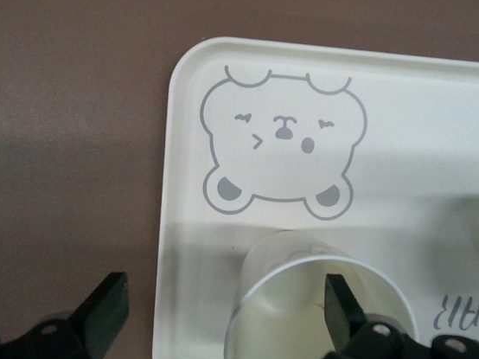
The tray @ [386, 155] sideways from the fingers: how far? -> 9.8cm to the right
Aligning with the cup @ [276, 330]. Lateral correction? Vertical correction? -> 2.8cm to the right, 4.3cm down
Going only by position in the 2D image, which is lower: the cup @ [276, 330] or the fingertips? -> the cup @ [276, 330]
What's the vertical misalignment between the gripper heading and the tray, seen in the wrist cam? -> 6.4cm up
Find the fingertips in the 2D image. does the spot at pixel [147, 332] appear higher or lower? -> lower
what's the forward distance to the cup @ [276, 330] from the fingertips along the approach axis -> 3.8cm
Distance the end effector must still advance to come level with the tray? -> 5.3cm
